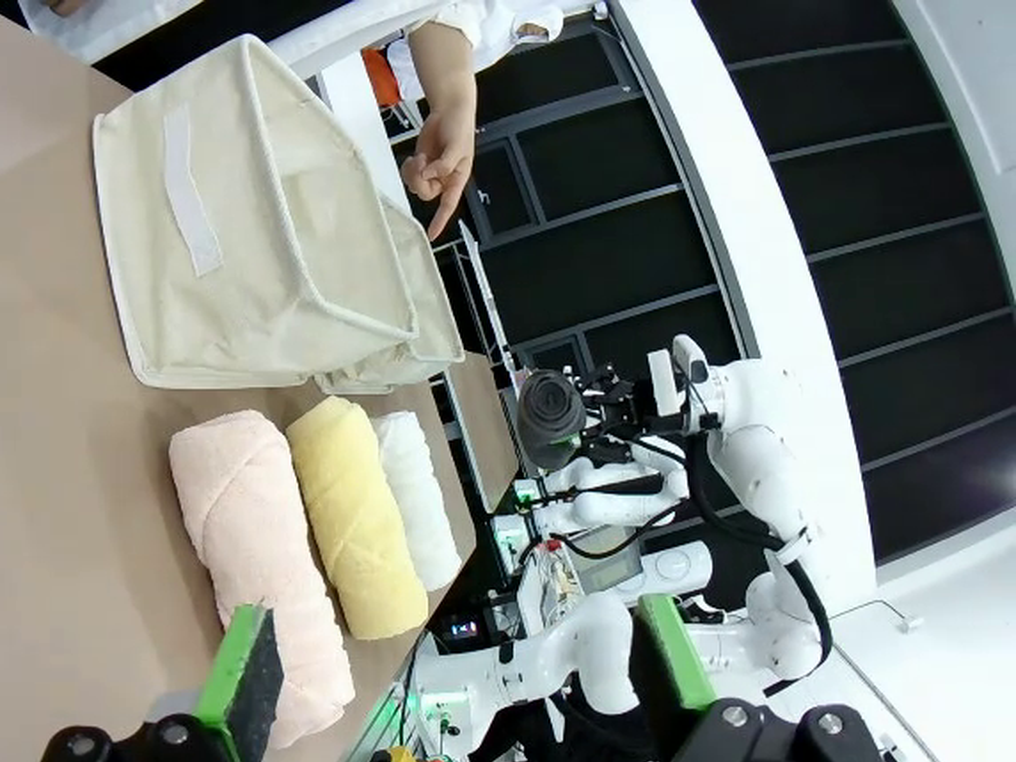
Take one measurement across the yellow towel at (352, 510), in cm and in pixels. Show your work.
Actual span: about 21.6 cm
Edge pixels: (318, 405), (393, 635)
Span in pixels = sqrt((393 - 318)^2 + (635 - 405)^2) = 242 px
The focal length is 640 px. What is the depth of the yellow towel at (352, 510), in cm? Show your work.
Depth = focal length * actual span / span in pixels = 640 * 21.6 / 242 = 57.1 cm
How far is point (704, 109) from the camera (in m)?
3.58
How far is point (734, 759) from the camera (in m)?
0.09
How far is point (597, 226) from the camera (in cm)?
399.8
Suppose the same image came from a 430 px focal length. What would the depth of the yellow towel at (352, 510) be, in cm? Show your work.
Depth = focal length * actual span / span in pixels = 430 * 21.6 / 242 = 38.4 cm
